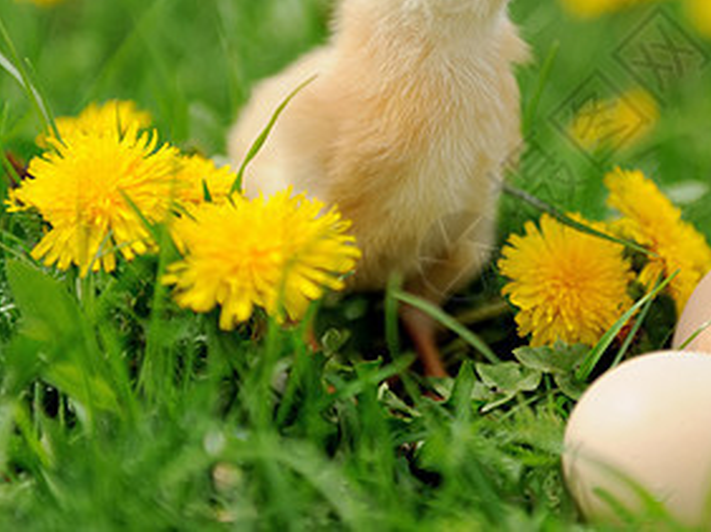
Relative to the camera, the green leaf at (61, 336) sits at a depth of forty-one centimetres.
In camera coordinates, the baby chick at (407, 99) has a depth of forty-two centimetres.
